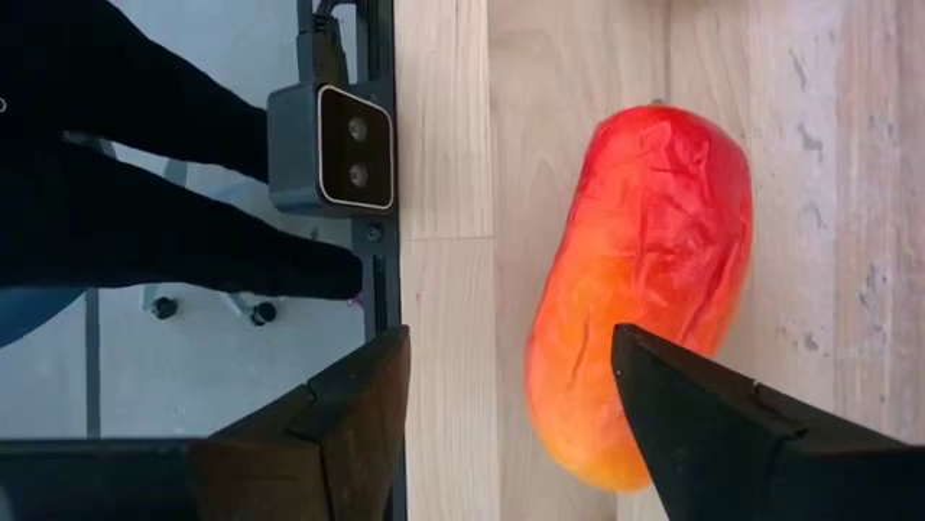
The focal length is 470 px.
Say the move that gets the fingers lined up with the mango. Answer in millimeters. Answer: The end effector points straight at the mango after shifting 37 mm to the right and 6 mm up.
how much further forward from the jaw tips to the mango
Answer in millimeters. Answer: The gripper's remaining advance to be level with the mango is 19 mm.
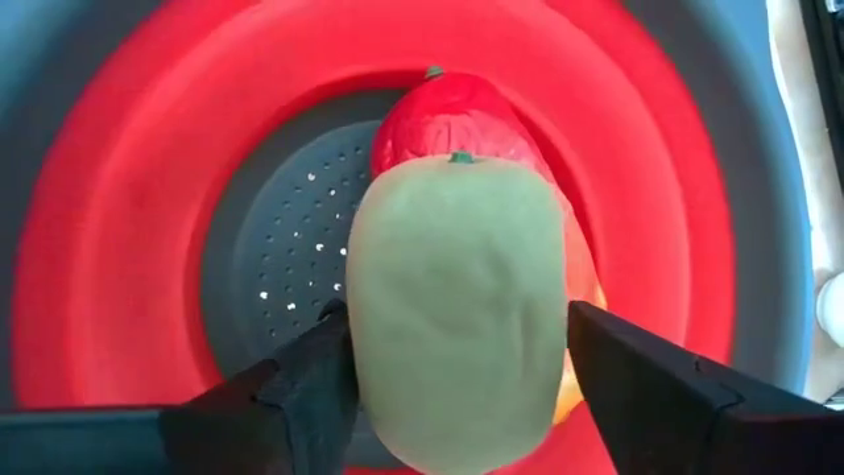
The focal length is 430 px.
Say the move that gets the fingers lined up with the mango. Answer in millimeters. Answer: The end effector points straight at the mango after shifting 2 mm to the left and 48 mm up.
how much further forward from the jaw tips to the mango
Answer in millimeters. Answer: The gripper's remaining advance to be level with the mango is 31 mm.
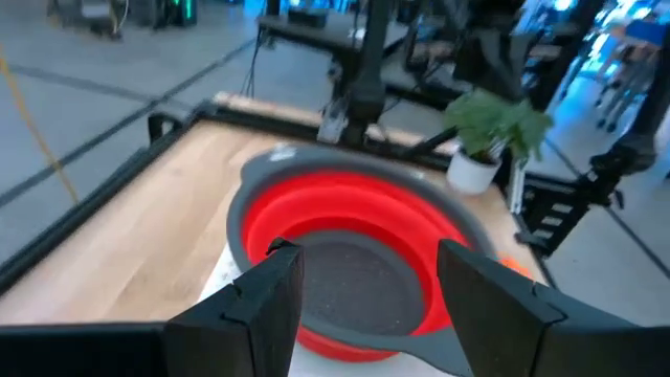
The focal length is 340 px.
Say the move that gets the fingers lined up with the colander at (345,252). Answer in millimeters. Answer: The end effector points straight at the colander at (345,252) after shifting 3 mm to the left and 117 mm down.
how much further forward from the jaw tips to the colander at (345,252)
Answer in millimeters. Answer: The gripper's remaining advance to be level with the colander at (345,252) is 200 mm.
